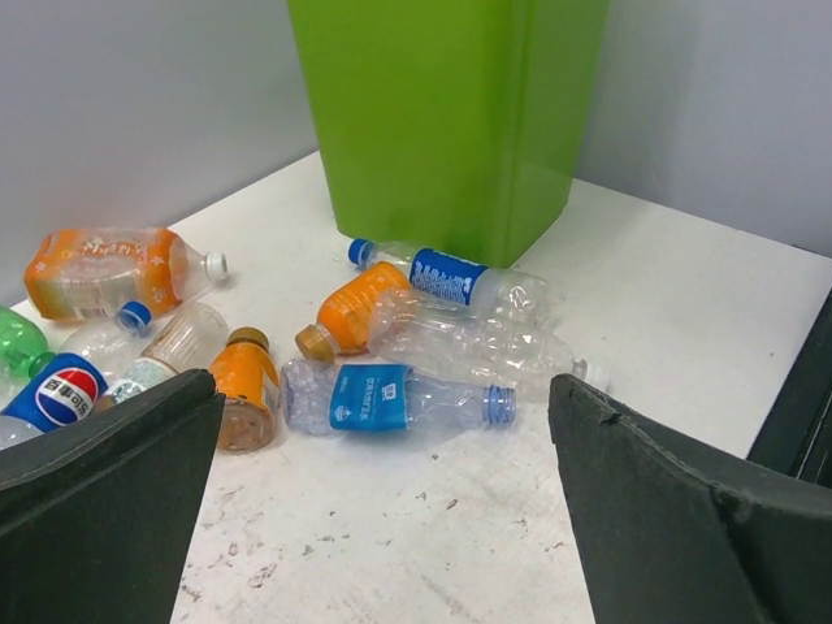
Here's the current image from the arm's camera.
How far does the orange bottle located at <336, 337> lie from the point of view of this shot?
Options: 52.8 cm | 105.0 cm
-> 52.8 cm
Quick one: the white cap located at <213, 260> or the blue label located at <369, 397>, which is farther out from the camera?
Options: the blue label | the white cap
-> the white cap
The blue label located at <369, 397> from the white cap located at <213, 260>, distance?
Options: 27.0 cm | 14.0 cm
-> 27.0 cm
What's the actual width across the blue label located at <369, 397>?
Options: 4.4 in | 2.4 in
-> 2.4 in
